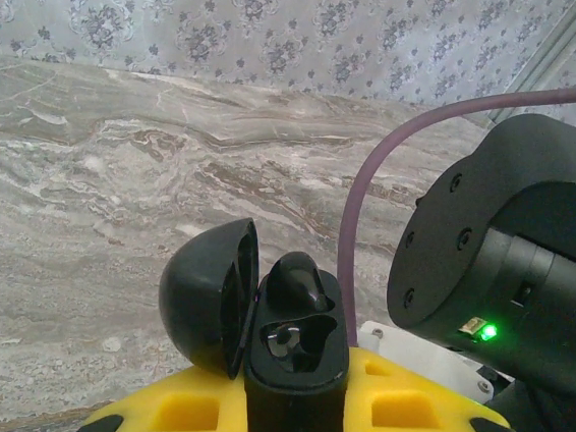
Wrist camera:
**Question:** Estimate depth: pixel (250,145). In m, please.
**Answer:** 0.449 metres or so.

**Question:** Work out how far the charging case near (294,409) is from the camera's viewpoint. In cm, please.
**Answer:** Somewhere near 6.7 centimetres.

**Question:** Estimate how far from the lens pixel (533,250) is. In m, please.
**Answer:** It's about 0.095 metres away.

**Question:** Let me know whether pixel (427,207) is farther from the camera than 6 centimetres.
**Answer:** yes

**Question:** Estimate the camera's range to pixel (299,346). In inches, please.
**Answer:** Roughly 3.2 inches.

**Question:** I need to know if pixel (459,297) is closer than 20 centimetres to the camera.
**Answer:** yes

